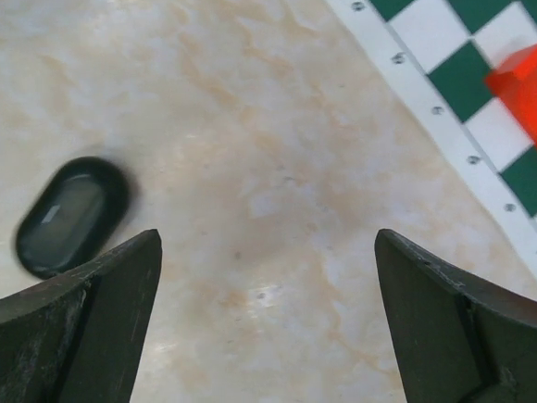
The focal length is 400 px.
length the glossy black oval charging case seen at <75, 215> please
6 cm

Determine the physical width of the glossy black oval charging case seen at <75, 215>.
4 cm

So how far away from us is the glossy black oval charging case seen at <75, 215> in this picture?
19 cm

